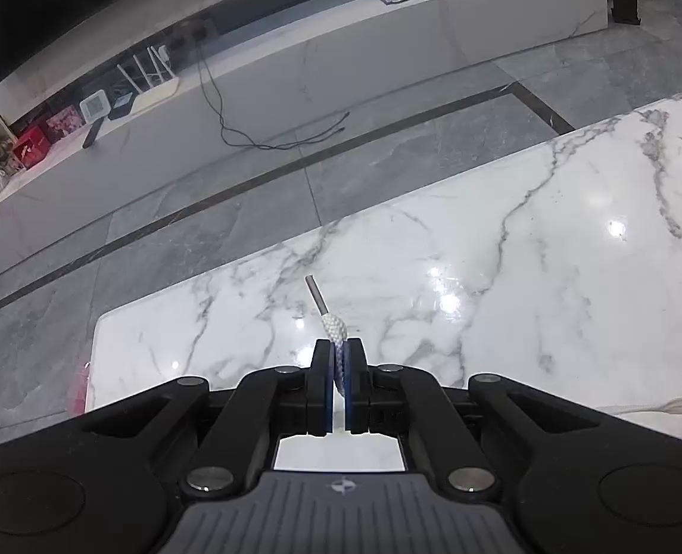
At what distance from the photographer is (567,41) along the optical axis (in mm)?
1400

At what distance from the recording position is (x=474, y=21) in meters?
1.317

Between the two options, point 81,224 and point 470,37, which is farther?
point 81,224

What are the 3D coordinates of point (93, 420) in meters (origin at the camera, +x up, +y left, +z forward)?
(-0.028, 0.047, 0.072)

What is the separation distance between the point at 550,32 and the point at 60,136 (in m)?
2.005

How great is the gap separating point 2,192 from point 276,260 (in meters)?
1.619

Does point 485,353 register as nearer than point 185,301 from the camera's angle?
Yes

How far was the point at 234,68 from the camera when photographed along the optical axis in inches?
51.02

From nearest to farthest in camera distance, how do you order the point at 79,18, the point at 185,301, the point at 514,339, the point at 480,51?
1. the point at 514,339
2. the point at 185,301
3. the point at 79,18
4. the point at 480,51

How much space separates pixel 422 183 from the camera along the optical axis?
1.159 metres

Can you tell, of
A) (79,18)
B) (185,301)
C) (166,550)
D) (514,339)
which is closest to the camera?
(166,550)

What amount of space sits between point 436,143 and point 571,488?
4.209ft

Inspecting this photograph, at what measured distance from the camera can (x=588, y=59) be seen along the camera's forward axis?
129.9cm

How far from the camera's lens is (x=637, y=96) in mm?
1117

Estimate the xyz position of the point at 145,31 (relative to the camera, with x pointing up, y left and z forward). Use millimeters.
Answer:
(873, 713, 1318)

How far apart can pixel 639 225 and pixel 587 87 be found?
42.30 inches

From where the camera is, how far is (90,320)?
1.233 metres

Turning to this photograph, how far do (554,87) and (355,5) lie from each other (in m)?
0.753

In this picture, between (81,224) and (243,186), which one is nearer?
(243,186)

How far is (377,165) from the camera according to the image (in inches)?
49.39

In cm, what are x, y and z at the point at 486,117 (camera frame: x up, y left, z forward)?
(48.5, -45.0, 125.2)

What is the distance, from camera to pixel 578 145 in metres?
0.524

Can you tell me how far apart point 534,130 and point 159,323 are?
1115 mm
